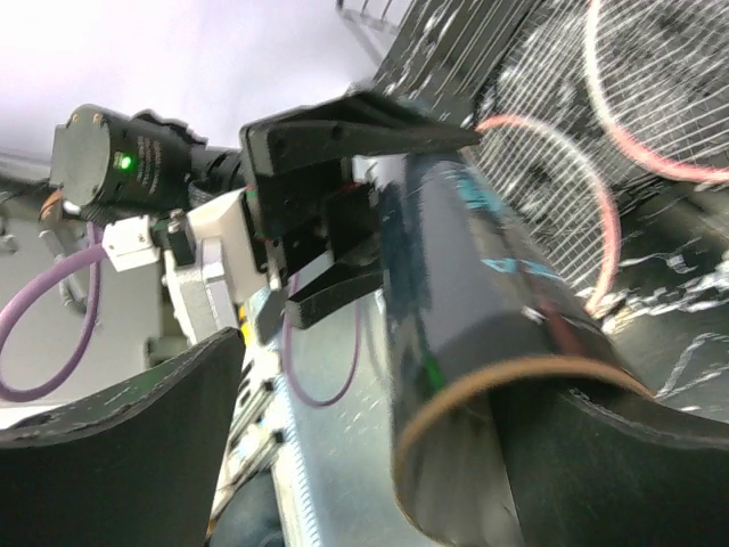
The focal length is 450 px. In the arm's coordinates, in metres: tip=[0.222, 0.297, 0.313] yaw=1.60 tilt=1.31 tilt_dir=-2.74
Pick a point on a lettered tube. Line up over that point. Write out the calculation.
Lettered tube: pixel (484, 318)
Where the gripper would land: (700, 364)
Offset right in the image ≈ 0.053 m, after correcting for the viewing angle (in raw pixels, the point is left of the landing spot)
Offset up in the image ≈ -0.002 m
Image right, in the arm's axes = (cos(yaw), sin(yaw)) = (cos(1.60), sin(1.60)) = (-0.029, 1.000)
Image up, in the arm's axes = (-sin(yaw), cos(yaw)) = (-1.000, -0.029)
Move = offset right × image right + offset up × image up = 0.053 × (-0.029, 1.000) + (-0.002) × (-1.000, -0.029) = (0.000, 0.053) m
Goal = tip + move = (0.222, 0.297) + (0.000, 0.053) = (0.222, 0.350) m
Length of the move = √(0.000² + 0.053²) = 0.053 m
Lined up before the move (within 0.02 m)? 0.053 ≥ 0.02, so no
